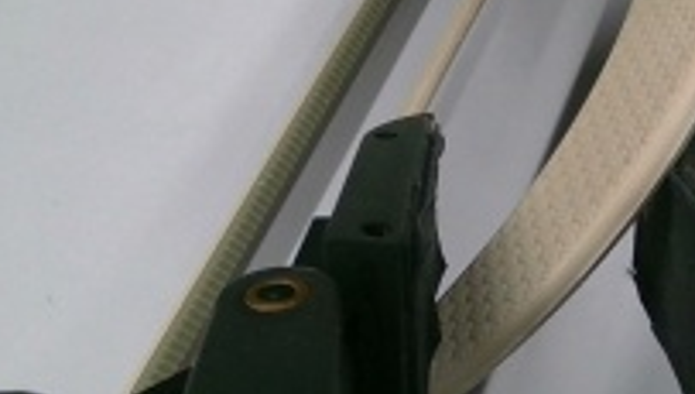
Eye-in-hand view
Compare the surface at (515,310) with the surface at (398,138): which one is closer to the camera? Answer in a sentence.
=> Comparing the surface at (515,310) with the surface at (398,138), the nearer to the camera is the surface at (515,310).
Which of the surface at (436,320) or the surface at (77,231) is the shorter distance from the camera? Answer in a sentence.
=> Of the surface at (436,320) and the surface at (77,231), the lower depth value goes to the surface at (436,320).
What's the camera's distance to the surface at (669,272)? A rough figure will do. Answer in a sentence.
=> Relative to the camera, the surface at (669,272) sits at a depth of 9 centimetres.
